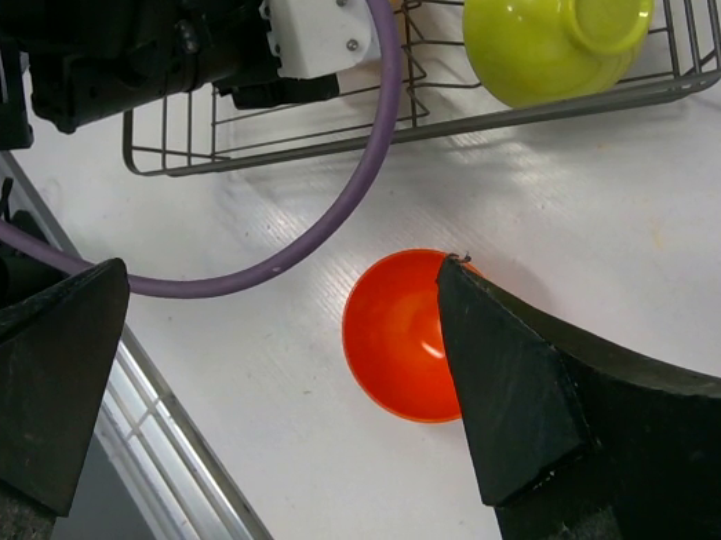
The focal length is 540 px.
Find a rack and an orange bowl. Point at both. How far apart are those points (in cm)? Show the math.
Rack: pixel (185, 134), depth ≈ 55.6 cm
Orange bowl: pixel (393, 346), depth ≈ 39.8 cm
Difference in the image plane ≈ 25.7 cm
Depth difference = 55.6 - 39.8 = 15.8 cm
Straight-line distance = √(difference in the image plane² + depth difference²) = √(25.7² + 15.8²) = 30.2 cm
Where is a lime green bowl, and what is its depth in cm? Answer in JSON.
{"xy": [559, 3], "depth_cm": 28.9}
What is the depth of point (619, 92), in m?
0.325
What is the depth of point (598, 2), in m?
0.288
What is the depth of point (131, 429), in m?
0.534
